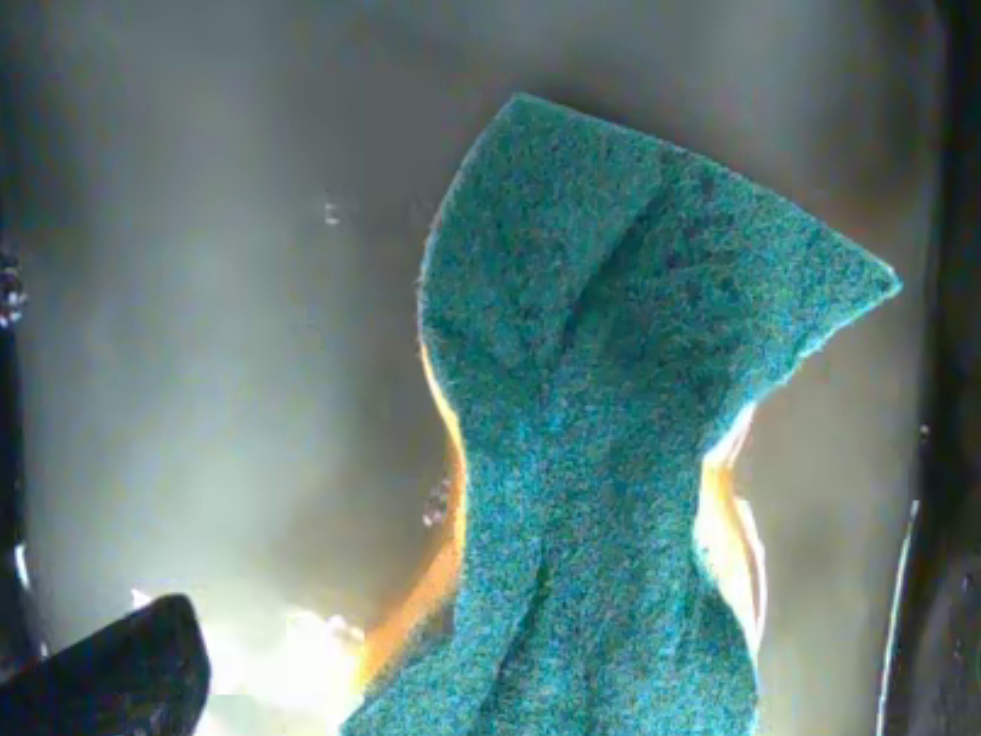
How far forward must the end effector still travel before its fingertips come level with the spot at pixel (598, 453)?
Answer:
3.7 cm
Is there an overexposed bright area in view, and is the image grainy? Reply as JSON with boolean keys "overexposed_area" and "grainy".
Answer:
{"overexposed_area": true, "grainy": true}
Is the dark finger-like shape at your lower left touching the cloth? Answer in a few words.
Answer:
No, there's a gap between them
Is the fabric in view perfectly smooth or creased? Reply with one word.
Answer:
Creased
